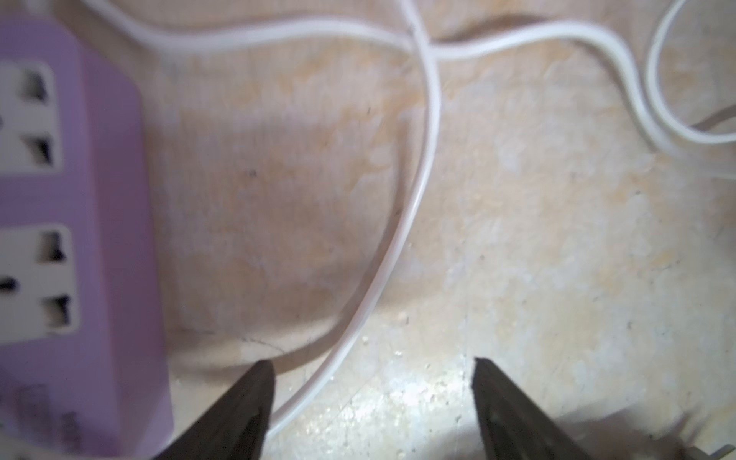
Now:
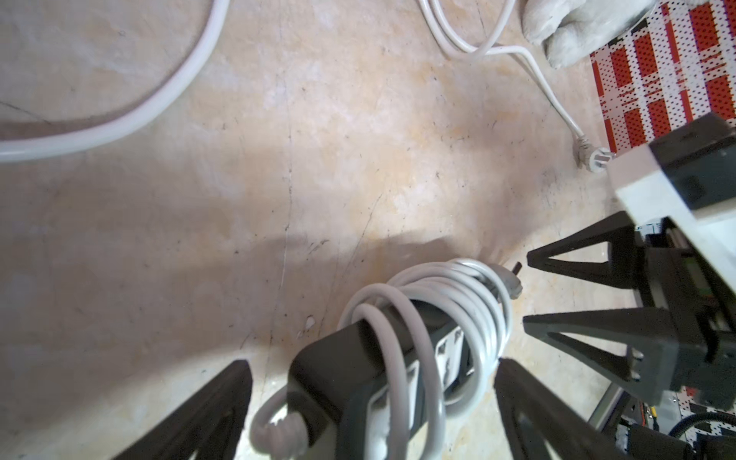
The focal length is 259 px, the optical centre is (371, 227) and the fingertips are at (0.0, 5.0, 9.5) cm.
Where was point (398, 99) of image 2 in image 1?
[587, 236]
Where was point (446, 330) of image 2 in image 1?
out of view
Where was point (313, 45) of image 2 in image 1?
[495, 199]
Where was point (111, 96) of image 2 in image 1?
[322, 314]
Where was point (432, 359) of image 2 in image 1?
out of view
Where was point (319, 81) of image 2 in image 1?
[498, 242]
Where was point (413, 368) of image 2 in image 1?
out of view
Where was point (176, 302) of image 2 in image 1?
out of view
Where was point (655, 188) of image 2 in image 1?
out of view
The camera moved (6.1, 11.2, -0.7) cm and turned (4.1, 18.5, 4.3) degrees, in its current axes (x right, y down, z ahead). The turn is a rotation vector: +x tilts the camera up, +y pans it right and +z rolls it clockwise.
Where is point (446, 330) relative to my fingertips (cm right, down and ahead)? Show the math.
Same point in image 1: out of view, so can't triangulate
Depth ~ 13.1 cm
Right of the camera ~ 3.8 cm
Down from the camera ~ 4.9 cm
From the fingertips = (right, down, depth) - fingertips = (3.8, 4.9, 13.1) - (0.0, 5.0, 9.5) = (3.8, -0.1, 3.6) cm
Between the fingers? no
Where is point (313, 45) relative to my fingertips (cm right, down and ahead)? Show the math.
Same point in image 1: (495, 199)
Lens distortion: small
With the camera's turn undone = (495, 199) rotated by (-4.1, -18.5, -4.3) degrees = (401, 214)
Shift in y = 214 - 45 = 169 px
Pixels from centre = 214 - 227 = -13 px
Depth = (focal length * move down - pixels from centre * move ahead) / shift = (259 * 11.2 - (-13) * (-0.7)) / 169 = (2900.8 - 9.1) / 169 = 2891.7 / 169 = 17.1 cm
Right of the camera ~ -3.9 cm
Down from the camera ~ -11.3 cm
From the fingertips = (right, down, depth) - fingertips = (-3.9, -11.3, 17.1) - (0.0, 5.0, 9.5) = (-3.9, -16.3, 7.6) cm
Between the fingers? no
